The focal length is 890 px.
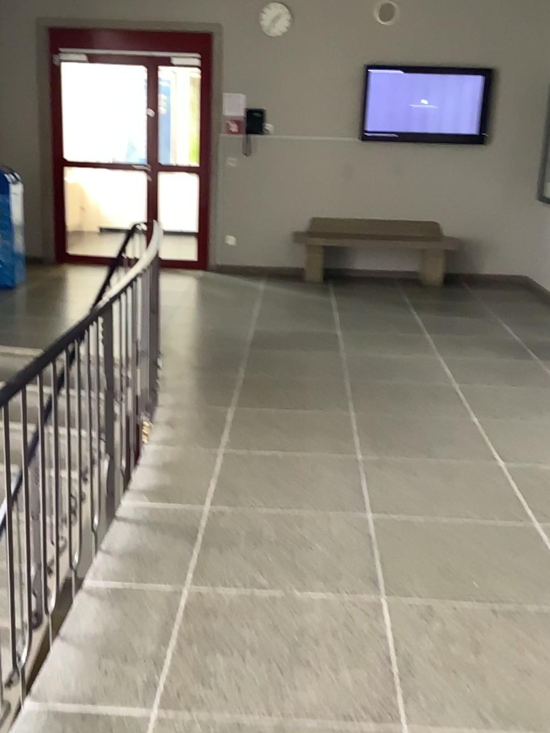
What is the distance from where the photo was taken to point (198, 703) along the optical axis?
2495mm

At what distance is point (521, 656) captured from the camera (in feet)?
9.13

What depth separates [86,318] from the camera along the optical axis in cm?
322

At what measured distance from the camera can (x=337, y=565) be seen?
3305 millimetres

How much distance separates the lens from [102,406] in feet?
11.1

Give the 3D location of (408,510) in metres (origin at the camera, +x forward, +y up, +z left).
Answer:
(3.80, -0.61, -0.57)

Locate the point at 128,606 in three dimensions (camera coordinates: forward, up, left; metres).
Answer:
(2.99, -0.81, 0.50)

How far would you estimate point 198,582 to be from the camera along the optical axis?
3.15 meters

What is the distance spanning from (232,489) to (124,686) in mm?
1459

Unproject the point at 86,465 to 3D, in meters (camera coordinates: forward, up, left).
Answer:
(3.18, -0.35, 0.68)

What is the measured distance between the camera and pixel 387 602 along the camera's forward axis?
3.06 m

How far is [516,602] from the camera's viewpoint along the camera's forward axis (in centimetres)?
310

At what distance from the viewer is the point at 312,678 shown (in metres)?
2.63
